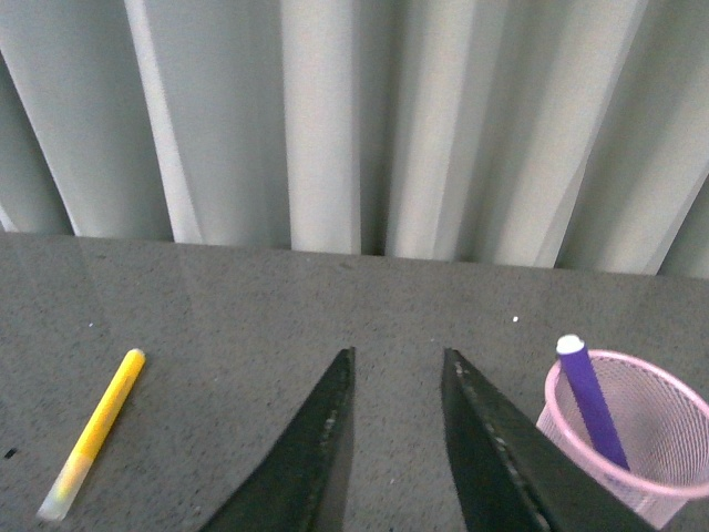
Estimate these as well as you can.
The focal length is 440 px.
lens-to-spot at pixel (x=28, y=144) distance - 0.500 metres
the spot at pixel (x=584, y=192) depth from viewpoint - 0.523 metres
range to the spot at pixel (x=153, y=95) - 0.430 metres
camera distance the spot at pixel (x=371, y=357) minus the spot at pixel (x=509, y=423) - 0.324 metres
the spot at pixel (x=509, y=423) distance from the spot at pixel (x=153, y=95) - 0.465 metres
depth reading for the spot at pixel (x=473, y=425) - 0.077 metres
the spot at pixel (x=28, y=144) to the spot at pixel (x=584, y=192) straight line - 0.649 metres
